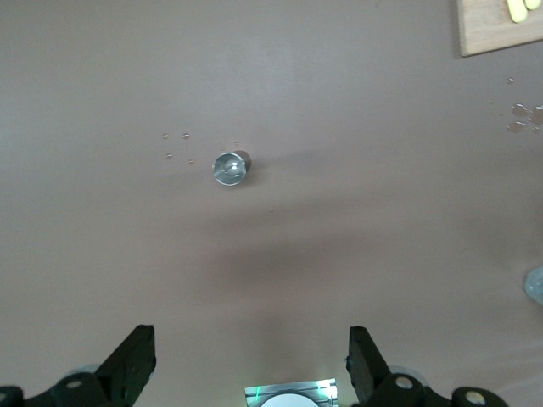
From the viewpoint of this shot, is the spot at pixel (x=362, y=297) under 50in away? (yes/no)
yes
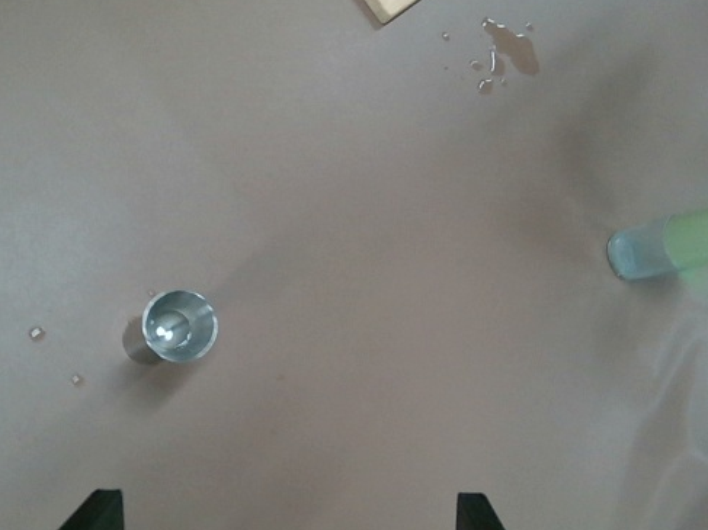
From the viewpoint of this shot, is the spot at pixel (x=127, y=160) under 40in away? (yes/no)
yes
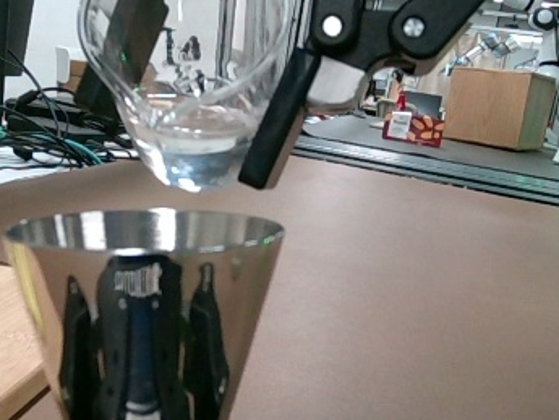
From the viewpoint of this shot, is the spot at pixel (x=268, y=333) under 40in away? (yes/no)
yes
